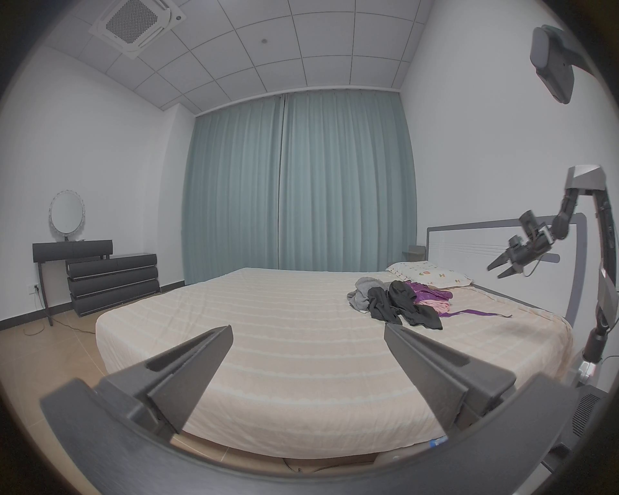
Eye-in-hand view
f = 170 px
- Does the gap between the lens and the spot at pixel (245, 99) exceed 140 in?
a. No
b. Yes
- a
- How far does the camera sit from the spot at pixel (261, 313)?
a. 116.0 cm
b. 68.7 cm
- b
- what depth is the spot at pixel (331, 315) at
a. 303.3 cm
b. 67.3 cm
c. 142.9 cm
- b
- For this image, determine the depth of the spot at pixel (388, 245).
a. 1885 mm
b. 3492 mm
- a
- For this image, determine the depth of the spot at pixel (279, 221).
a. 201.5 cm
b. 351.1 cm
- a
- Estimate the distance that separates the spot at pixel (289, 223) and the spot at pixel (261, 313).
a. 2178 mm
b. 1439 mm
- b
